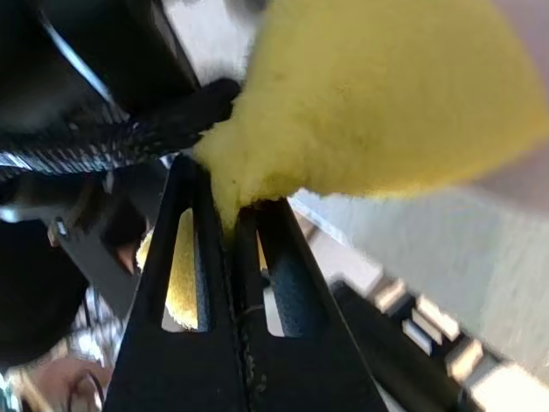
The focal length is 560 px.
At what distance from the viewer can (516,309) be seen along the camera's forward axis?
12.33 inches

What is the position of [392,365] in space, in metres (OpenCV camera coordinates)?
(0.089, 0.125, 0.474)

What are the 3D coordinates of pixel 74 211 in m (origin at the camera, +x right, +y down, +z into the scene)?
(-0.194, 0.006, 0.528)

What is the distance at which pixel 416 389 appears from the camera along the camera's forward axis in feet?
1.53

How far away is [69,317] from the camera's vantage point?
1.11 m

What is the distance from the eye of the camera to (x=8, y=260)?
973 millimetres

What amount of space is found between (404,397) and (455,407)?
0.235ft

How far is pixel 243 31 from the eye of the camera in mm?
364

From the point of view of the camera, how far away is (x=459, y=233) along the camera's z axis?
31.9cm

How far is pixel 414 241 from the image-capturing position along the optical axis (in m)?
0.34

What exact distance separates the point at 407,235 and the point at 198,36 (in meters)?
0.19

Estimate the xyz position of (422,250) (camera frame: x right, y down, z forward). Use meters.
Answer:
(0.080, 0.025, 0.337)

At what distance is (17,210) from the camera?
48.8cm

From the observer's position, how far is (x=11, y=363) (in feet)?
3.40
